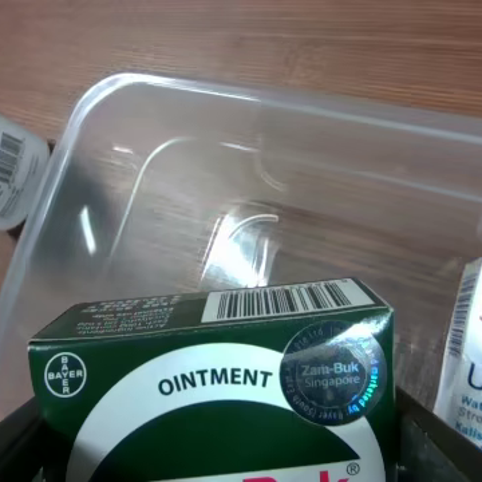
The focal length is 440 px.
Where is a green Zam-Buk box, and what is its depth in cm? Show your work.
Position in the image: (226, 386)
Edges: (32, 380), (392, 380)
Size in pixels = 392 - 32 = 360 px
True size: about 6.4 cm
Distance from the camera = focal length * true size / size in pixels = 440 * 6.4 / 360 = 7.8 cm
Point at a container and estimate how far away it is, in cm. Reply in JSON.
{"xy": [222, 186], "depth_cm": 22.2}
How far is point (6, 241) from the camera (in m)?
0.267
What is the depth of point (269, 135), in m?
0.125
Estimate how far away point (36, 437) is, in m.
0.070
